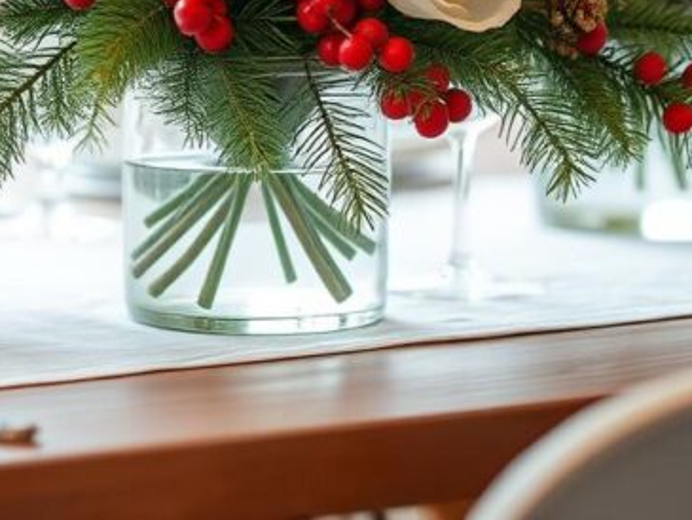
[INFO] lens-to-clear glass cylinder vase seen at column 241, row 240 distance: 173 centimeters.
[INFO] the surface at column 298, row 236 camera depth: 173 centimeters.
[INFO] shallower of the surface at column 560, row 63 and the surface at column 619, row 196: The surface at column 560, row 63.
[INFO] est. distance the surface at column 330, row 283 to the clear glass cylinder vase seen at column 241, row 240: 5 centimeters.
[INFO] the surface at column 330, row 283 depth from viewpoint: 174 centimeters.
